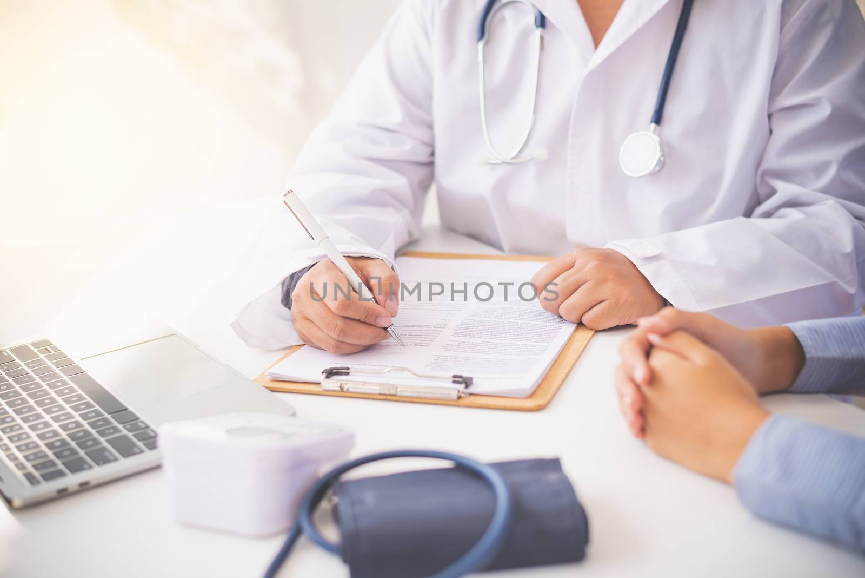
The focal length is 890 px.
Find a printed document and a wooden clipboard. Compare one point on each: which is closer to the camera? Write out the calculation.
Printed document: pixel (457, 329), depth ≈ 72.7 cm
Wooden clipboard: pixel (476, 399), depth ≈ 62.0 cm
Compare the depths: 62.0 < 72.7
Answer: wooden clipboard
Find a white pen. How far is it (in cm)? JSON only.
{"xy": [331, 249], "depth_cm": 73.7}
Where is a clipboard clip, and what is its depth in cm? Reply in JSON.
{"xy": [393, 388], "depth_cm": 63.2}
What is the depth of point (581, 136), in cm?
87.4
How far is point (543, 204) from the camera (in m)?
0.919
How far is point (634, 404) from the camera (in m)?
0.562
